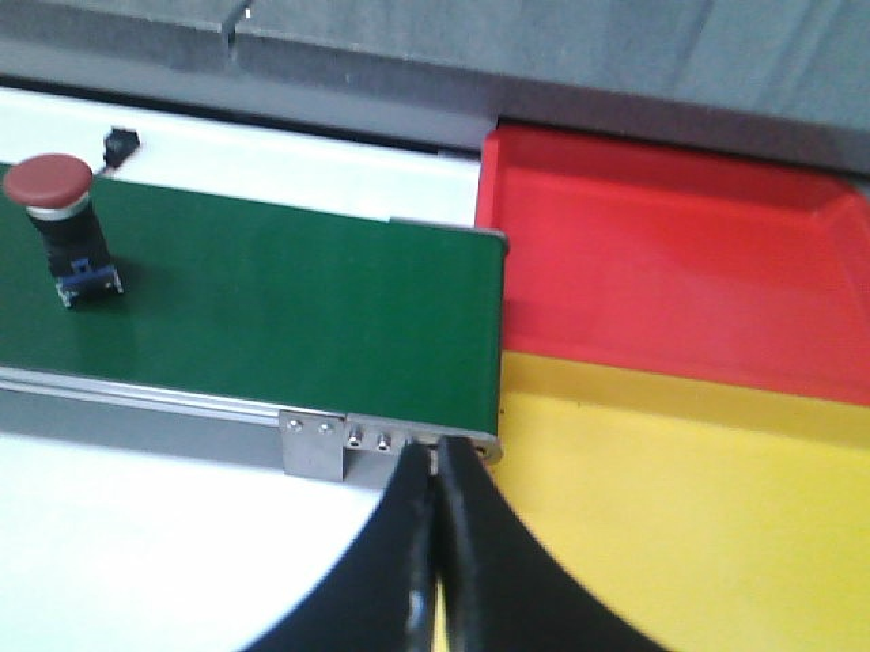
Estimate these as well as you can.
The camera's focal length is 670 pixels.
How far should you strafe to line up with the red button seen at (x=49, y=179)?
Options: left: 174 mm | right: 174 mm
left: 174 mm
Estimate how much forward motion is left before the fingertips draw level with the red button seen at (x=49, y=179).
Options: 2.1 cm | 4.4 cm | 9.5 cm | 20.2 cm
20.2 cm
